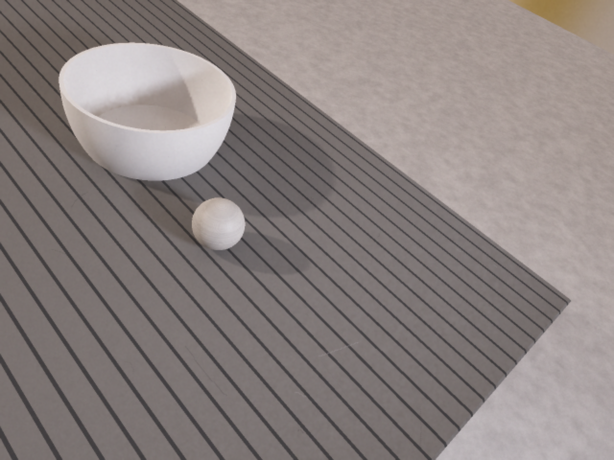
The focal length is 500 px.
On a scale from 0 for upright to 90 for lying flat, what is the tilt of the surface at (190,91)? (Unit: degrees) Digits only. 15
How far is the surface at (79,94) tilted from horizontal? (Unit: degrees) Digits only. 78
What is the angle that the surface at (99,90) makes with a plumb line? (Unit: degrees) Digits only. 16
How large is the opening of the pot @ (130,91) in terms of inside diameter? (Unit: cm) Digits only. 13.6
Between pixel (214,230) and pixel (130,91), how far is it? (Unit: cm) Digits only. 21.3
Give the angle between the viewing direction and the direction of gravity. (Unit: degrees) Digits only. 47
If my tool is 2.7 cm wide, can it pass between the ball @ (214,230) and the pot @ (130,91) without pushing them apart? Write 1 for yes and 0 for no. 1
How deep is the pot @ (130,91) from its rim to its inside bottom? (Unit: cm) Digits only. 5.7
